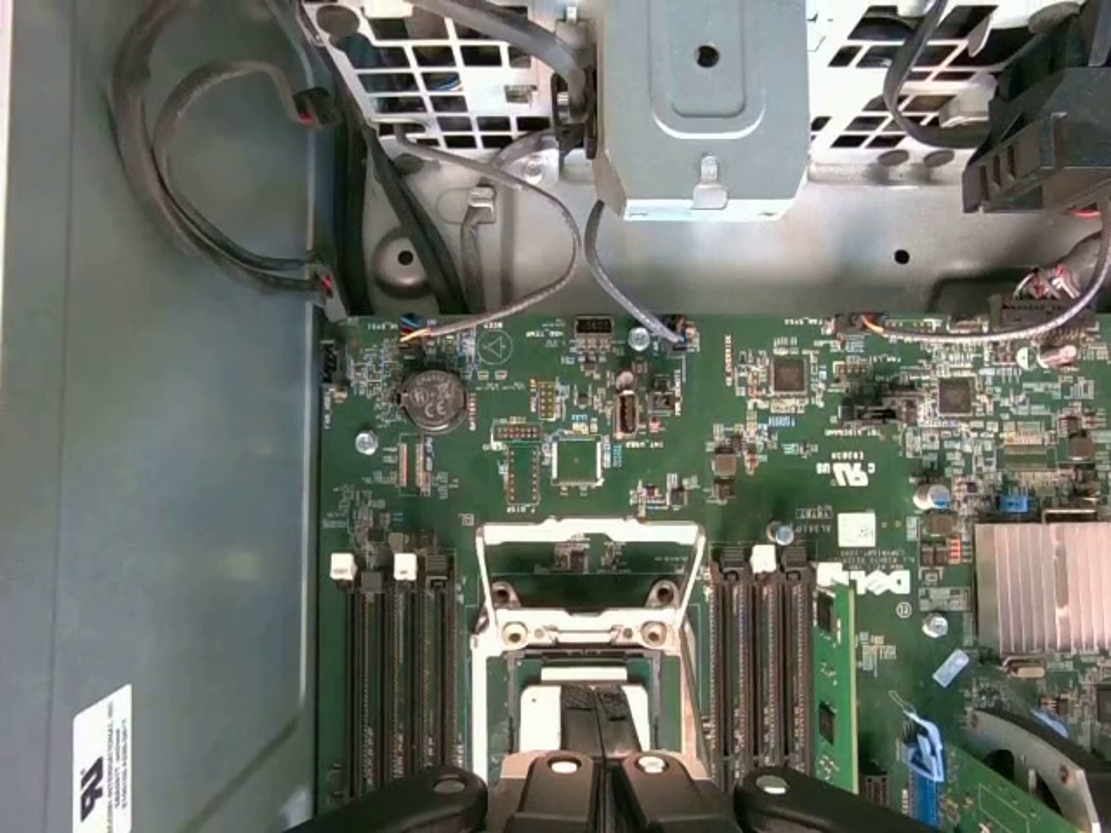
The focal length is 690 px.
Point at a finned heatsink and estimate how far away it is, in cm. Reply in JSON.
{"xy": [1044, 585], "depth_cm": 22.3}
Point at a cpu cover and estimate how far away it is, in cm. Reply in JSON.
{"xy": [582, 531], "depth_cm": 23.3}
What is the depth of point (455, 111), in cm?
22.3
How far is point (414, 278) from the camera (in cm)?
25.6
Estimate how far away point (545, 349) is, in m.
0.239
